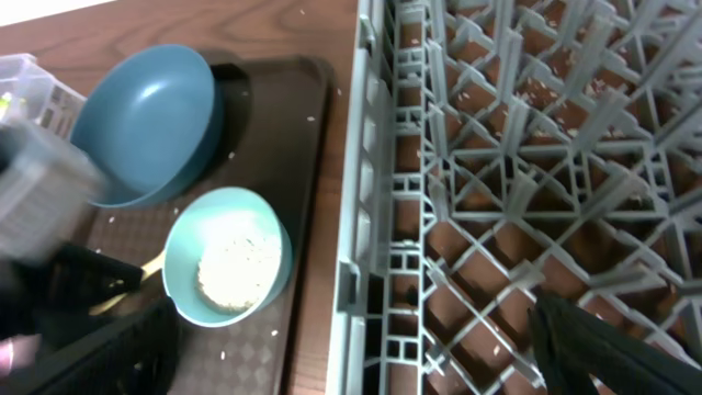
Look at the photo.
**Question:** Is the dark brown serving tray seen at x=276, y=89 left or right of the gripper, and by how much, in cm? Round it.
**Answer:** 8 to the left

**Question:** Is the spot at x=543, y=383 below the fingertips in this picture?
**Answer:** yes

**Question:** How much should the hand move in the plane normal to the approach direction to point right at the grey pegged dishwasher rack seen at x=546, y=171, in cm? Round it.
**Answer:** 16 to the right, 3 down

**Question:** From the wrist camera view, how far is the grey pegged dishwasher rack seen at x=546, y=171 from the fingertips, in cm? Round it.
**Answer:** 26

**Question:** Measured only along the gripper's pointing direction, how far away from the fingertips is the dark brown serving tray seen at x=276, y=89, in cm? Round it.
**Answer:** 35

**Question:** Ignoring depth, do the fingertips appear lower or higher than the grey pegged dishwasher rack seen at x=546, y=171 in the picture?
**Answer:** lower

